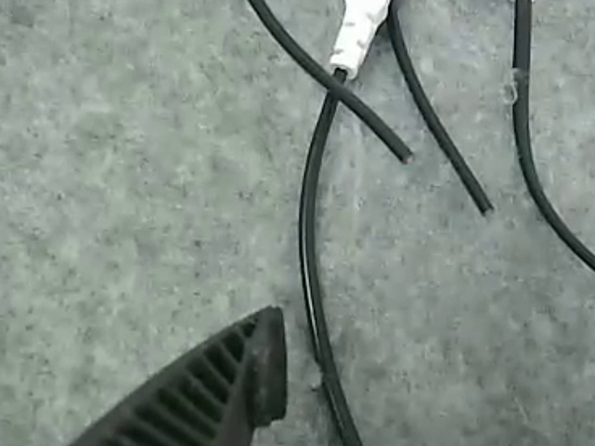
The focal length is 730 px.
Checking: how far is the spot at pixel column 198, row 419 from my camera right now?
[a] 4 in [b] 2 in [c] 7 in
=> [a]
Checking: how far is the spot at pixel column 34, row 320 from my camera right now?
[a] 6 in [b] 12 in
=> [a]
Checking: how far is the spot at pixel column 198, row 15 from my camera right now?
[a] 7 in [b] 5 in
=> [a]
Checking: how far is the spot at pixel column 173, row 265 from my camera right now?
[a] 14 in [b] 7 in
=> [b]
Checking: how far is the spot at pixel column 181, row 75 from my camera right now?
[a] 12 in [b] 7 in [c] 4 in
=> [b]
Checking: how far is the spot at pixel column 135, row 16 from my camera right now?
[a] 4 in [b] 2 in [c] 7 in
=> [c]
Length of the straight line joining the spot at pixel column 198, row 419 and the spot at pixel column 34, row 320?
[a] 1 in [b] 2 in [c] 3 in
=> [c]
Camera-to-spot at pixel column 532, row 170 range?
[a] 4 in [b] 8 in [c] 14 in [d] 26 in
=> [b]
